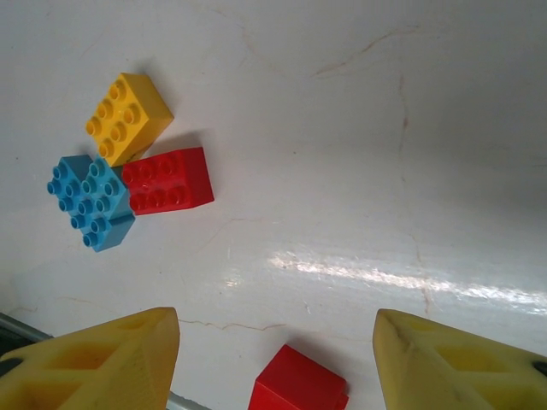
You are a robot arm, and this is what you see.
> How far away does the blue brick seen at column 91, row 201 sit from the point where this was shot?
In this image, the depth of the blue brick seen at column 91, row 201 is roughly 224 millimetres.
> If I'm looking through this camera, how far away is the point at column 201, row 260?
The point at column 201, row 260 appears at a camera distance of 210 millimetres.
> How much distance lies between the yellow brick seen at column 129, row 117 and the lone red brick seen at column 299, row 389, point to point?
The lone red brick seen at column 299, row 389 lies at a distance from the yellow brick seen at column 129, row 117 of about 169 millimetres.
